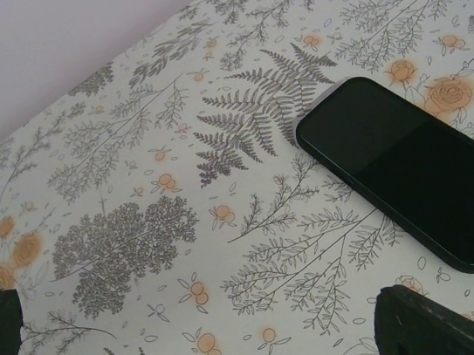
Q: distance gripper fingertips→the phone seen at [466, 201], in mm?
A: 223 mm.
